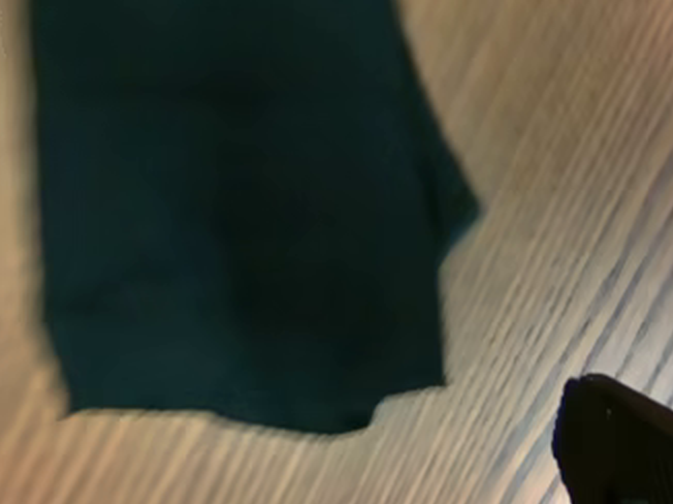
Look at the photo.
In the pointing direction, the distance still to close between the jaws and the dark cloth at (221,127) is six inches.
